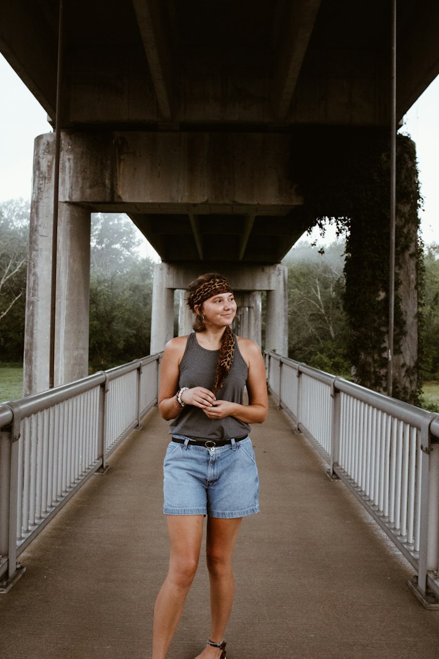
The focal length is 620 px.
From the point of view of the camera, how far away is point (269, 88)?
9.16 m

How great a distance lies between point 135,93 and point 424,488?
24.7 ft

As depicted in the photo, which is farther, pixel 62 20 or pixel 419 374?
pixel 419 374

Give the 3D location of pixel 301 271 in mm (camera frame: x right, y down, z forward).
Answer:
(9803, -7024, 75116)

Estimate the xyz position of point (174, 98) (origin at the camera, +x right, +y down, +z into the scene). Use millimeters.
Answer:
(-667, -3380, 9073)

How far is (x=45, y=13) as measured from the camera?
8.33 metres

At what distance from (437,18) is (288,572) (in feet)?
22.0

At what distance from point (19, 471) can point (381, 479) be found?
276 cm

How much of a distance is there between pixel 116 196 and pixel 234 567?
6.90 meters

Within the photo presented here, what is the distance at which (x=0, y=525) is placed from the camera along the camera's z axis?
3.68 metres

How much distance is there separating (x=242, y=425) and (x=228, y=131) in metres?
7.77

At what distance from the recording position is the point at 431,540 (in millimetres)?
3647

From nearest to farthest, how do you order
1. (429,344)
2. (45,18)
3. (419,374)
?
(45,18) < (419,374) < (429,344)

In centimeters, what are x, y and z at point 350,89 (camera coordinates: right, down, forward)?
(192, -353, 920)

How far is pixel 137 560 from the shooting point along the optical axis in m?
4.35

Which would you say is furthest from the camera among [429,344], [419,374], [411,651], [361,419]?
[429,344]

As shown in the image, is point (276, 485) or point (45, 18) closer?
point (276, 485)

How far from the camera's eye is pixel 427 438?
369 cm

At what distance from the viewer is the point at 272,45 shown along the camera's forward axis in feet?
29.2

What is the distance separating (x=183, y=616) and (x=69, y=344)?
7.12 metres

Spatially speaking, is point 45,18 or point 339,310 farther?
point 339,310

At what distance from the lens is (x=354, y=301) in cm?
995

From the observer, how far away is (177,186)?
9.78 metres
